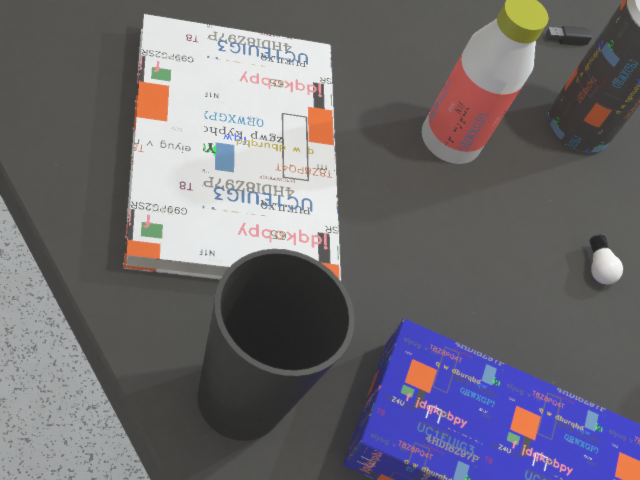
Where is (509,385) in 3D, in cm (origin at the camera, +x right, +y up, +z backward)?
(11.5, -8.9, -70.2)

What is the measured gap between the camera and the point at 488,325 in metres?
0.767

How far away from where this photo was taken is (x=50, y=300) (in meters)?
1.417

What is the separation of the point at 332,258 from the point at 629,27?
255 mm

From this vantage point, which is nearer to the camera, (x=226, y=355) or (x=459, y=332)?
(x=226, y=355)

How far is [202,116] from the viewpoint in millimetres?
775

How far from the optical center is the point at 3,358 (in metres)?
1.361

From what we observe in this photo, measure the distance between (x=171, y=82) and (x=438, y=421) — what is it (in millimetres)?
293

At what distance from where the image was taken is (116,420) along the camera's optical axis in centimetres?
135.7

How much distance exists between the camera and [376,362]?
729mm

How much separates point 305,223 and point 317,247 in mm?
19

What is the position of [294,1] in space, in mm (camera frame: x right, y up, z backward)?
(-19, 182, -878)

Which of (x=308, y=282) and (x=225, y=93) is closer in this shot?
(x=308, y=282)

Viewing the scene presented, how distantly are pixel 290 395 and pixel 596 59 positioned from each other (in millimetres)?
359

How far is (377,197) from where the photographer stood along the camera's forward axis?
0.799 metres

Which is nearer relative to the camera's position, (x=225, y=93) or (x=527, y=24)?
(x=527, y=24)

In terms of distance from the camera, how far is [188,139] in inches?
29.99
